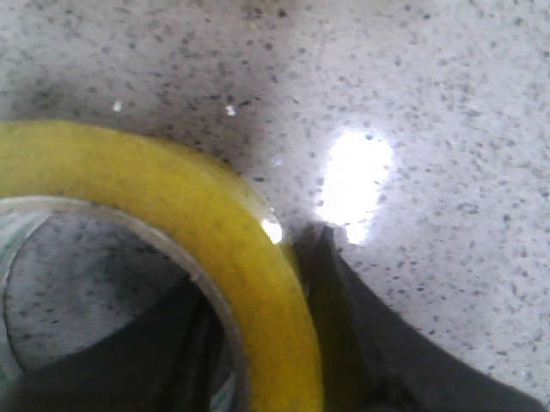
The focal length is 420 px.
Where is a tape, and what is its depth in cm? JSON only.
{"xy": [180, 199], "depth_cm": 8.4}
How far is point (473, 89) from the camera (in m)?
0.130
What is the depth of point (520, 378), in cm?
13.6
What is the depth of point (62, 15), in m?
0.128
